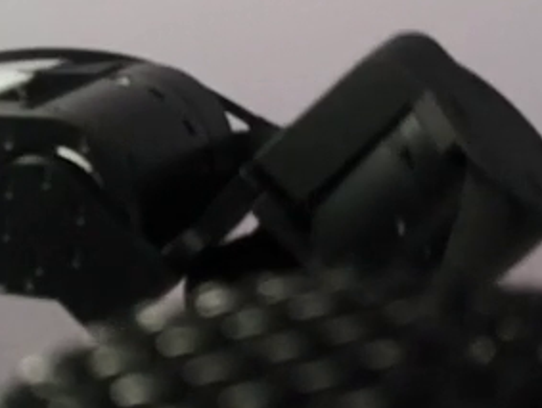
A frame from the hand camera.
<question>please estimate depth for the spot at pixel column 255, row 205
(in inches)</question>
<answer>10.6 inches</answer>
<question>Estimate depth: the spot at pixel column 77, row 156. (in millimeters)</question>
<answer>266 millimeters</answer>
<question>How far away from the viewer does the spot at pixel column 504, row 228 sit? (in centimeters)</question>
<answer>23.6 centimeters</answer>
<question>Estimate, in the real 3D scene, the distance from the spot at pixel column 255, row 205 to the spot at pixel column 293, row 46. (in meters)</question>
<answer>0.375 meters</answer>
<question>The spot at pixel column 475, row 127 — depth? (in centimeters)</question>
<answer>24.6 centimeters</answer>
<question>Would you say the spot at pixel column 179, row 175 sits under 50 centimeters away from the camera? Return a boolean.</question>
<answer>true</answer>
